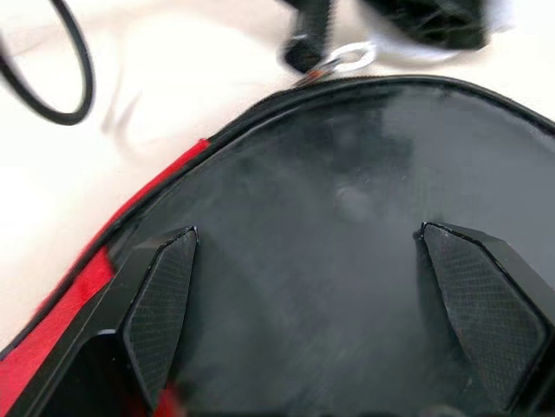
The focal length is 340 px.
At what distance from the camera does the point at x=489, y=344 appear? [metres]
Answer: 0.070 metres
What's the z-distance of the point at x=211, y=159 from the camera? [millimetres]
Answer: 115 millimetres
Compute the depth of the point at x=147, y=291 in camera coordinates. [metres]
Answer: 0.067 metres
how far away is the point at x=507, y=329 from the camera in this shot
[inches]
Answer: 2.6 inches
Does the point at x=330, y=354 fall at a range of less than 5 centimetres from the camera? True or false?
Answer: false
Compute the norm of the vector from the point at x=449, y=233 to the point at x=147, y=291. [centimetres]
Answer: 7.5 centimetres
